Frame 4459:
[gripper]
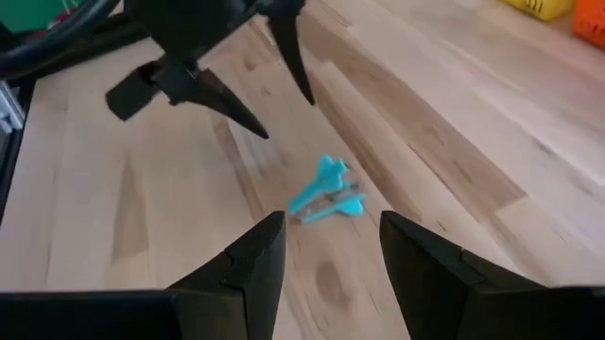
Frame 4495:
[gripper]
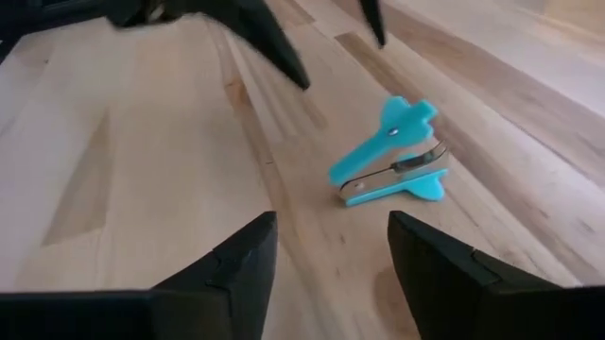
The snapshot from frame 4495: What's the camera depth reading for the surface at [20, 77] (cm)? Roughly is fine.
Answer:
About 30 centimetres
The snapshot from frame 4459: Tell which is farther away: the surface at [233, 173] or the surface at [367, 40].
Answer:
The surface at [367, 40]
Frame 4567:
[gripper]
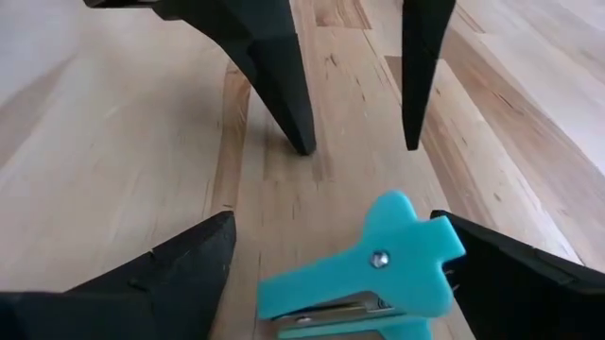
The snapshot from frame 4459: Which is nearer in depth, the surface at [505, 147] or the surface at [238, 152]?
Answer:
The surface at [505, 147]
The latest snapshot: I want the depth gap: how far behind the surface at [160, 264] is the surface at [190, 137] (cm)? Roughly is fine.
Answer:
About 8 centimetres
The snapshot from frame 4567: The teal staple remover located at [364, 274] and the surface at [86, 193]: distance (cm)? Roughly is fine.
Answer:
About 11 centimetres
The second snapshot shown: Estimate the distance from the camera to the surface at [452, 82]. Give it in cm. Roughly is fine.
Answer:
About 20 centimetres
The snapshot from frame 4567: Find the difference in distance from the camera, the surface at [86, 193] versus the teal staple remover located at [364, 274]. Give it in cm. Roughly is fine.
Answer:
About 4 centimetres
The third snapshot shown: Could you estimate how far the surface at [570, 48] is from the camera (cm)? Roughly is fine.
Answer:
About 25 centimetres
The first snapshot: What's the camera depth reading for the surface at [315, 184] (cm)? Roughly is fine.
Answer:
About 21 centimetres
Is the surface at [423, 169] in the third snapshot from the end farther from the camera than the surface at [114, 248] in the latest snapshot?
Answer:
Yes
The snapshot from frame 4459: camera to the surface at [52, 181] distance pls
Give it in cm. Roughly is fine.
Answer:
About 31 centimetres
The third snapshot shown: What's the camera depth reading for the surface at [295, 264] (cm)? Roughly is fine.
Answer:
About 11 centimetres
